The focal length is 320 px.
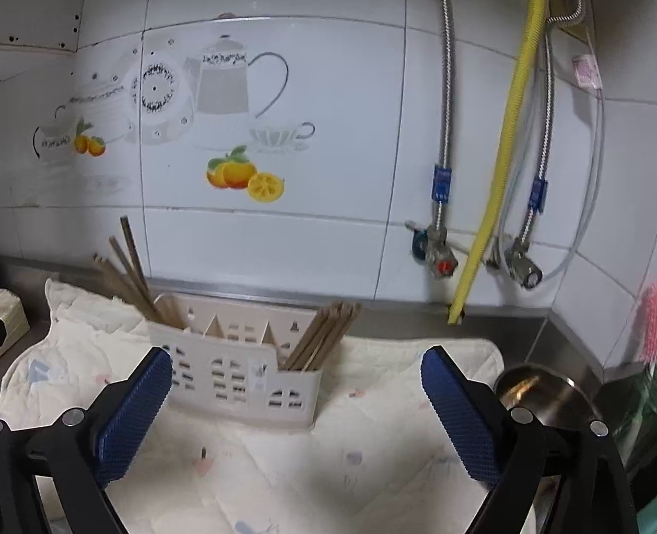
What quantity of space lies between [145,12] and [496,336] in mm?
686

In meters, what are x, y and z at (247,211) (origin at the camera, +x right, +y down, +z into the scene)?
(-0.101, -0.070, 0.395)

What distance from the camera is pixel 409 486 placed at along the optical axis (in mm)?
292

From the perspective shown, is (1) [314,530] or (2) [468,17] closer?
(1) [314,530]

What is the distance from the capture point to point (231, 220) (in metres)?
0.398

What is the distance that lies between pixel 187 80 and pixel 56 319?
447 mm

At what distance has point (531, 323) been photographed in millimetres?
442

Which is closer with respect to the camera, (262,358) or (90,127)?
(262,358)

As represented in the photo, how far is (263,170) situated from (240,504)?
0.378 meters

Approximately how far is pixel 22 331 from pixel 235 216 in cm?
48.4

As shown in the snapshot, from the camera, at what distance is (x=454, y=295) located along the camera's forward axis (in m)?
0.444

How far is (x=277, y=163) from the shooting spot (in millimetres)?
368

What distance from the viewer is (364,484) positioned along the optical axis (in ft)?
0.963

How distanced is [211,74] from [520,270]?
449mm

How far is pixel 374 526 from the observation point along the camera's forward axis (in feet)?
0.802

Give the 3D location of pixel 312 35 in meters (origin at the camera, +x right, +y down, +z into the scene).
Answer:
(-0.011, -0.266, 0.301)

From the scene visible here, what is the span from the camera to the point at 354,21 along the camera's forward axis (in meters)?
0.294

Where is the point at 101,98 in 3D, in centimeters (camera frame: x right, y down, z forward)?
(-30.4, -23.3, 31.4)

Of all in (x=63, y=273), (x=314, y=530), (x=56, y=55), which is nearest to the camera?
(x=314, y=530)

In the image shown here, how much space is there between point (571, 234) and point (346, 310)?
16.94 inches

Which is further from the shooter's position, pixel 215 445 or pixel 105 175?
pixel 105 175

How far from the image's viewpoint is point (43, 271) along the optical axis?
0.393 m

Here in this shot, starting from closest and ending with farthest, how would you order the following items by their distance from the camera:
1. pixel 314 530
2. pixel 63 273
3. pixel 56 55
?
pixel 314 530 < pixel 56 55 < pixel 63 273
